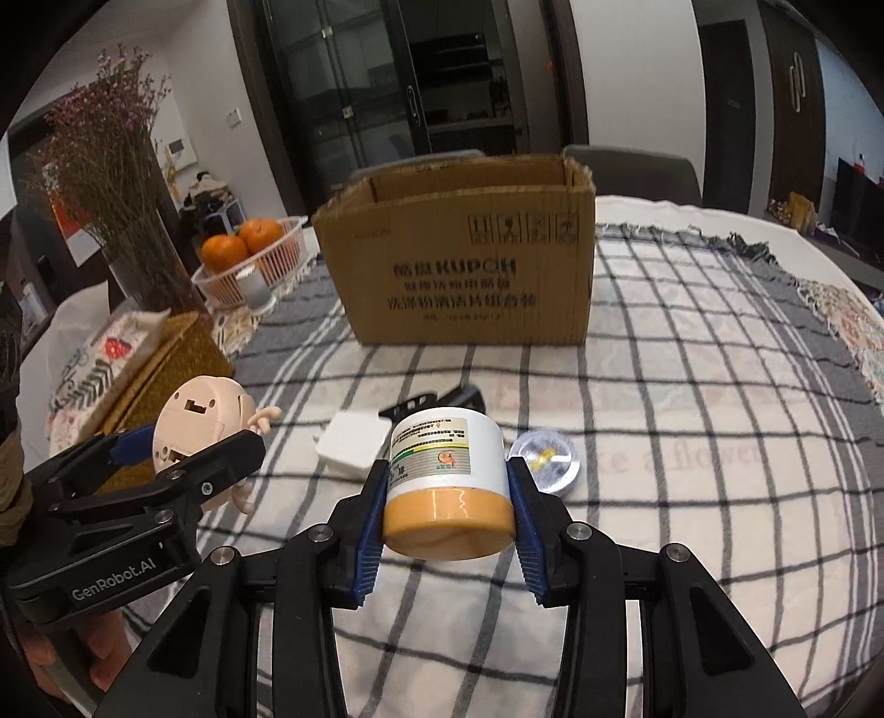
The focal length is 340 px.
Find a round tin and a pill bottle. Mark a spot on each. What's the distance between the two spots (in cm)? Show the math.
Round tin: at (545, 462), depth ≈ 20.8 cm
Pill bottle: at (448, 486), depth ≈ 8.7 cm
Difference in the image plane ≈ 6.7 cm
Depth difference = 20.8 - 8.7 = 12.1 cm
Total distance = √(difference in the image plane² + depth difference²) = √(6.7² + 12.1²) = 13.8 cm
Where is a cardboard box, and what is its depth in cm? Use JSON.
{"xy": [464, 288], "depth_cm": 27.2}
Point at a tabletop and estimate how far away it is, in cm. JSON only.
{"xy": [691, 442], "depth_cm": 20.9}
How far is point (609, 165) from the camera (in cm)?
60.8
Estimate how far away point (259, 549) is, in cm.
20.8
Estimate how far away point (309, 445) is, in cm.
27.4
